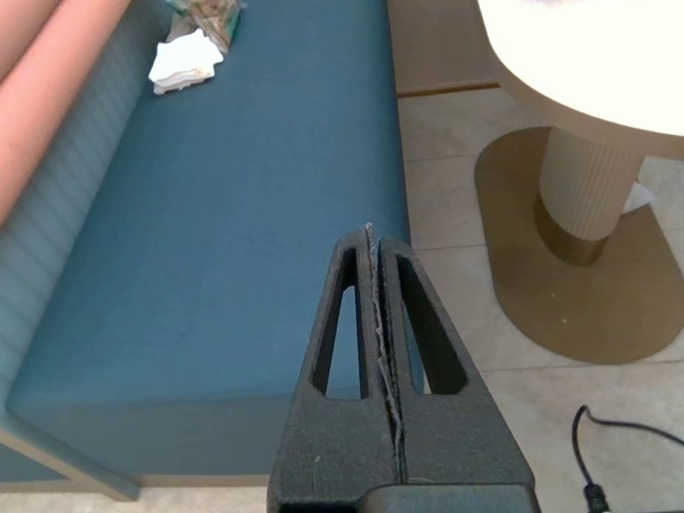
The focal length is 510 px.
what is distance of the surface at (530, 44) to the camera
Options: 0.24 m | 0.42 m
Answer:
0.42 m
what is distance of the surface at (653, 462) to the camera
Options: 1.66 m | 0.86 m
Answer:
0.86 m
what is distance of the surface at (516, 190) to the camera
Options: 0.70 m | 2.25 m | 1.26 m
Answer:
1.26 m
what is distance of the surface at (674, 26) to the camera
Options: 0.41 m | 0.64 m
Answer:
0.41 m
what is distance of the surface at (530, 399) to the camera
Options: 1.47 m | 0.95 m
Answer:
0.95 m
